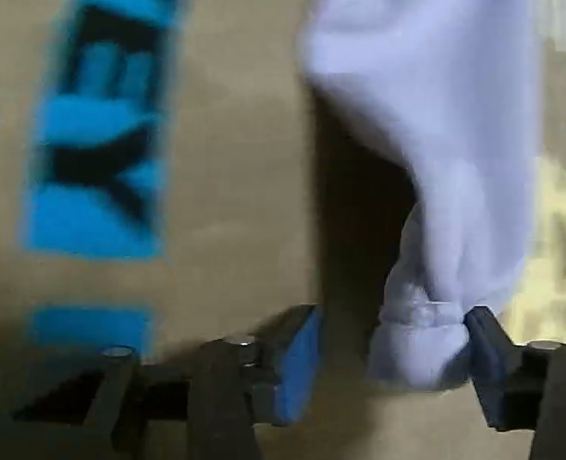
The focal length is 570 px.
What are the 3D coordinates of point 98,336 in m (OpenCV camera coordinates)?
(-0.043, 0.024, 0.125)

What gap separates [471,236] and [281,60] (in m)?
0.075

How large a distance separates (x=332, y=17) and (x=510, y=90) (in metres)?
0.060

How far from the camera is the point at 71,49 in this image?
0.122 m

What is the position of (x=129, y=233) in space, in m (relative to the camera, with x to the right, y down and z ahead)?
(-0.036, 0.001, 0.131)

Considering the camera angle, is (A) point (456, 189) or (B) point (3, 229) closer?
(B) point (3, 229)

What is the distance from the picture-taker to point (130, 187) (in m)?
0.132

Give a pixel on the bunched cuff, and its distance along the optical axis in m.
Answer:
[425,343], 0.130 m

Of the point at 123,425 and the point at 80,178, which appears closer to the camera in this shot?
the point at 123,425

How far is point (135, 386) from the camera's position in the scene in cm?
8.8

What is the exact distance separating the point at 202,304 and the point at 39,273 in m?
0.043

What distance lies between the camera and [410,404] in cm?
19.4

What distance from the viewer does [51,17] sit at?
4.69 inches

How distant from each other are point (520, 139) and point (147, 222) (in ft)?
0.365

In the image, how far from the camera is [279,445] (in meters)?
0.154

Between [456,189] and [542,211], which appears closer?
[456,189]

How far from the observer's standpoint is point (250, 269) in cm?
15.3

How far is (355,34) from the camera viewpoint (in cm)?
15.8
